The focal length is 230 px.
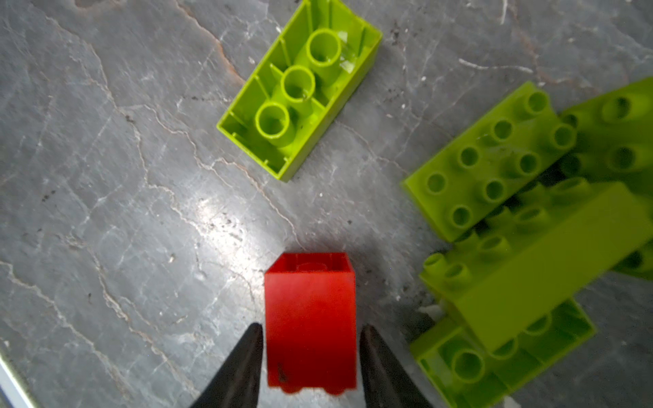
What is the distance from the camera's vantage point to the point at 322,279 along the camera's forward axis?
8.2cm

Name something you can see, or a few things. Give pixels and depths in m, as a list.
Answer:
- red brick [310,303]: 0.082 m

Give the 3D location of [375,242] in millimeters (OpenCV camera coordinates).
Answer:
(30, 18, 108)

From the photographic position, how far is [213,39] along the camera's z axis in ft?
0.369

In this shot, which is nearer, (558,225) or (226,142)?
(558,225)

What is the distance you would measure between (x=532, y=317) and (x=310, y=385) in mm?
79

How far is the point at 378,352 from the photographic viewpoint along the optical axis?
77 mm

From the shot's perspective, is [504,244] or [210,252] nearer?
[504,244]

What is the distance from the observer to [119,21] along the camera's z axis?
0.378 ft

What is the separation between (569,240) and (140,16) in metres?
0.202

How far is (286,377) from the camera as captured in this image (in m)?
0.083

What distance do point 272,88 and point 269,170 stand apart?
37 millimetres

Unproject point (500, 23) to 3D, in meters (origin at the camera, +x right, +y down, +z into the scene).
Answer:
(0.085, -0.076, 0.103)

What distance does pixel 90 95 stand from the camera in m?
0.117

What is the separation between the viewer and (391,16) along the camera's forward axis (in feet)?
0.349

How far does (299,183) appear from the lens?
0.110m

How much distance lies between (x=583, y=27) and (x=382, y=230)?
121 mm
